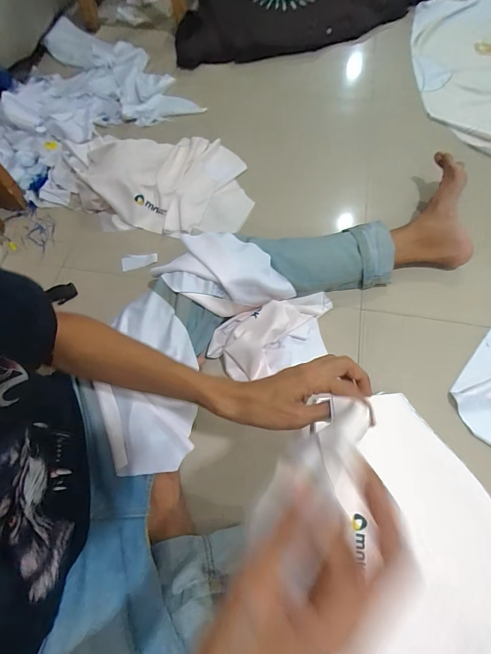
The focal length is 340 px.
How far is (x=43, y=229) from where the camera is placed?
72.1cm

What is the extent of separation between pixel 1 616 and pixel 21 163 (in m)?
0.84

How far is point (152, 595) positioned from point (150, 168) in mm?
721

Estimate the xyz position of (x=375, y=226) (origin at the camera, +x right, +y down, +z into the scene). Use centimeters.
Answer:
(23.7, -18.4, 61.1)

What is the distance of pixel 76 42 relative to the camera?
91.9 centimetres

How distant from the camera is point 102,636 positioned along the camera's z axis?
36.1 centimetres

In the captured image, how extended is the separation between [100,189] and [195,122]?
0.33 meters

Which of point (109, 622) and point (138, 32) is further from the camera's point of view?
point (138, 32)

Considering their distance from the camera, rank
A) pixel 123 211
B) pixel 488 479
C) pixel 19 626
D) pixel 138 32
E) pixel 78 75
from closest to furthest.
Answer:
pixel 19 626, pixel 488 479, pixel 123 211, pixel 78 75, pixel 138 32

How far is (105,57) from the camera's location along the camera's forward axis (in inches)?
35.31

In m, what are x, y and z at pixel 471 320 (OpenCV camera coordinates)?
(0.405, -0.011, 0.603)

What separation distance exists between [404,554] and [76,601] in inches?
15.34

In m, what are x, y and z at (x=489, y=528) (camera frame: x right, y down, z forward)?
(0.340, 0.280, 0.467)

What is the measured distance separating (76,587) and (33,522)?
4.73 inches

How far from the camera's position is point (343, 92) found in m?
0.94

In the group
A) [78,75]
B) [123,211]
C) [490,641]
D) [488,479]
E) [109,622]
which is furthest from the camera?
[78,75]

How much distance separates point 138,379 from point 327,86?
98.4 centimetres

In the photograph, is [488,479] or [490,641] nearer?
[490,641]

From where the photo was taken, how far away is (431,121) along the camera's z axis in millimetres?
836

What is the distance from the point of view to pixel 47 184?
75.2 centimetres

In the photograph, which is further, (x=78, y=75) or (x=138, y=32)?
(x=138, y=32)

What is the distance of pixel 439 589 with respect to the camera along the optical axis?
1.516ft

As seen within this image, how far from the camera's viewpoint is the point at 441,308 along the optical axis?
614 mm
